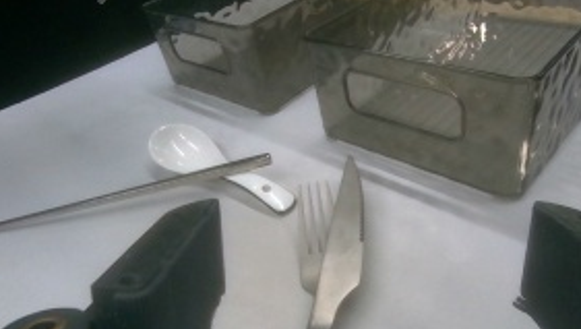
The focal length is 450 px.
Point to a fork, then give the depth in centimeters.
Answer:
(311, 220), 27.0 centimeters

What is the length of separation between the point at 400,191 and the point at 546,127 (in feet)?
0.294

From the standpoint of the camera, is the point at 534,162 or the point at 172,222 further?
the point at 534,162

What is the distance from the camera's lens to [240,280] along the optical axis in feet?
0.799

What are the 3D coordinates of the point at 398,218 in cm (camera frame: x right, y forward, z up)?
(6.3, 25.5, -3.1)

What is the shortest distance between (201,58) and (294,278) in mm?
242

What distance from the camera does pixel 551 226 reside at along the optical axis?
0.279ft

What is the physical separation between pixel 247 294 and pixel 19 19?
62.2 centimetres

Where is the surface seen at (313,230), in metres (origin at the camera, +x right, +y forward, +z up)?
(0.014, 0.263, -0.039)

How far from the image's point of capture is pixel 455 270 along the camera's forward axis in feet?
0.712

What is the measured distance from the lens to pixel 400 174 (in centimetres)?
28.5

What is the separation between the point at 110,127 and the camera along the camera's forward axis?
42.7 centimetres

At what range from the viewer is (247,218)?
11.21 inches

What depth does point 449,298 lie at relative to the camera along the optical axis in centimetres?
20.4

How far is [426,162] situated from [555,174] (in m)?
0.076

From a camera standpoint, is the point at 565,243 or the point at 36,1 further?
the point at 36,1

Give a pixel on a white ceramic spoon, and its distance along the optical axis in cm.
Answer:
(189, 152), 34.6 cm

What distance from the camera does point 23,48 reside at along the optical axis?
68.6cm

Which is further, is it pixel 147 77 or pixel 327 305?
pixel 147 77

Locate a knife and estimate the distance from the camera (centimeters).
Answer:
[333, 259], 22.0 centimeters
